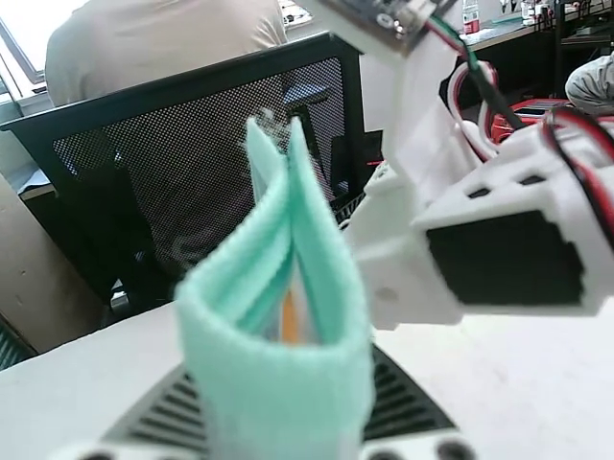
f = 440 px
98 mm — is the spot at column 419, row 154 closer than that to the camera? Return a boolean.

False

